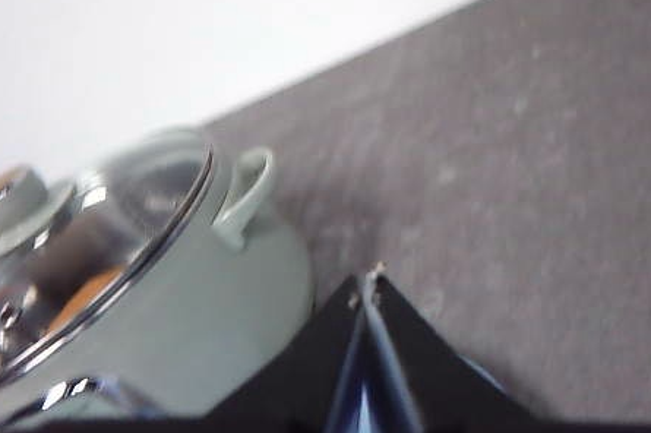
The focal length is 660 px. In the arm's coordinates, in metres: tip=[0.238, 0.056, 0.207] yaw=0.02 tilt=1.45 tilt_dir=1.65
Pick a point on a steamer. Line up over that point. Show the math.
Steamer: at (136, 300)
Spot straight below the gripper: below the image
Gap right in the image ≈ -0.170 m
Gap up in the image ≈ 0.161 m
Image right, in the arm's axes = (cos(yaw), sin(yaw)) = (cos(0.02), sin(0.02)) = (1.000, 0.020)
Image up, in the arm's axes = (-sin(yaw), cos(yaw)) = (-0.020, 1.000)
Move = gap right * image right + gap up * image up = -0.170 * (1.000, 0.020) + 0.161 * (-0.020, 1.000) = (-0.173, 0.158) m
New position = tip + move = (0.238, 0.056) + (-0.173, 0.158) = (0.065, 0.214) m
Distance to move = sqrt((-0.173)^2 + 0.158^2) = 0.234 m
Lined up before moving (within 0.02 m)? 0.234 >= 0.02, so no
